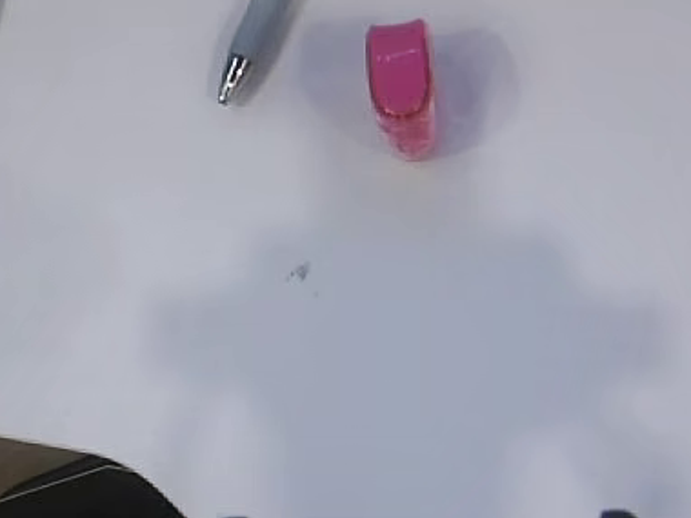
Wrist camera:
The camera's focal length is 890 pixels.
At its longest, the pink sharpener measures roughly 0.041 metres.
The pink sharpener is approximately 0.018 metres in width.
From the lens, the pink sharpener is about 0.263 metres away.
